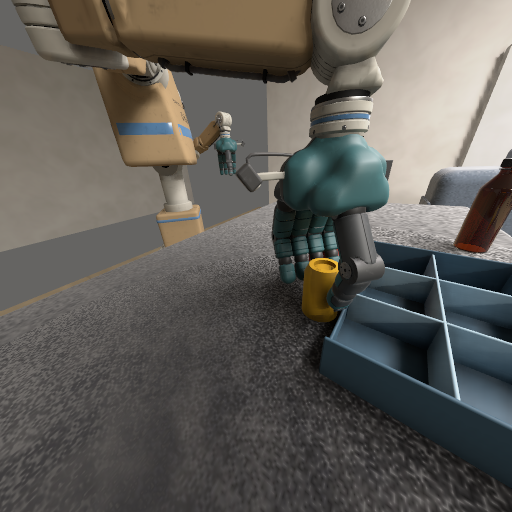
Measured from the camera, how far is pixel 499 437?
0.410 feet

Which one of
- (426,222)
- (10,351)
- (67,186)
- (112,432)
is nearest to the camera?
(112,432)

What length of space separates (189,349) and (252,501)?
15.5 centimetres

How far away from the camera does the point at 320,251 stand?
30.7cm

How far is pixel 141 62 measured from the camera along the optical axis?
0.42 m

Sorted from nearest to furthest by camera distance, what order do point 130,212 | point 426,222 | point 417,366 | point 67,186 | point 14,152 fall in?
point 417,366 < point 426,222 < point 14,152 < point 67,186 < point 130,212

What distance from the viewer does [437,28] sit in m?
2.03

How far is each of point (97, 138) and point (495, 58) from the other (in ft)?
18.79

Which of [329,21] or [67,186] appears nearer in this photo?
[329,21]

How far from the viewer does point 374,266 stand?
0.600 feet

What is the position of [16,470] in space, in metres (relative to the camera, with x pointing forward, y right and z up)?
(0.156, -0.204, -0.183)

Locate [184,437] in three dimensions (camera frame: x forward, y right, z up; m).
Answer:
(0.169, -0.066, -0.168)

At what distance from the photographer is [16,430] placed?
18.1cm

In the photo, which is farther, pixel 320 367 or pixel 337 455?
pixel 320 367

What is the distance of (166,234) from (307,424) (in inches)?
33.22

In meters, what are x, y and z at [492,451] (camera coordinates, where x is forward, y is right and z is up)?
(0.131, 0.169, -0.140)

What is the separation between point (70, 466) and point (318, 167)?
1.156 ft

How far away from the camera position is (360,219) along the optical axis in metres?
0.18

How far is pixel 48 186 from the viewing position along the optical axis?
307.0cm

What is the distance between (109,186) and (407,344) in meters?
5.01

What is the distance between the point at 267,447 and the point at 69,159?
15.917ft

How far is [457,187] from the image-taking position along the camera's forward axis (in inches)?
65.06

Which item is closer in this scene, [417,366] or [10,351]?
[417,366]
